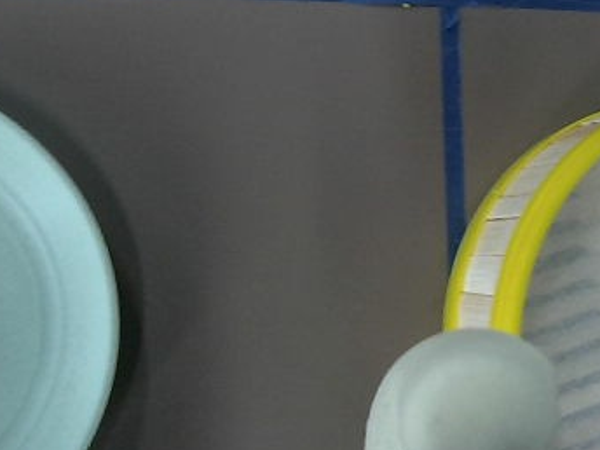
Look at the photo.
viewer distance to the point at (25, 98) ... 0.346 m
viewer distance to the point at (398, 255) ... 0.370 m
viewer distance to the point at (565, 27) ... 0.388 m
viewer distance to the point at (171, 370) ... 0.352 m
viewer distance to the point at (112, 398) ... 0.347 m
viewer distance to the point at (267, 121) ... 0.362 m
